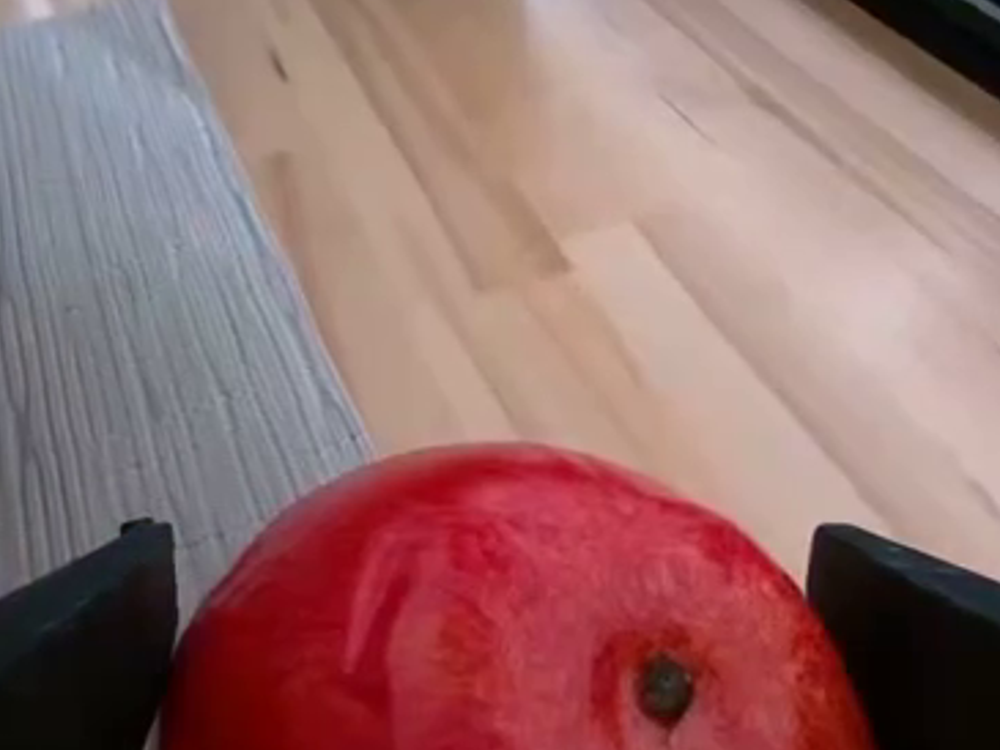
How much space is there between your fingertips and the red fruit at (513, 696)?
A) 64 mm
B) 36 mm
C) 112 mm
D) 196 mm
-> B
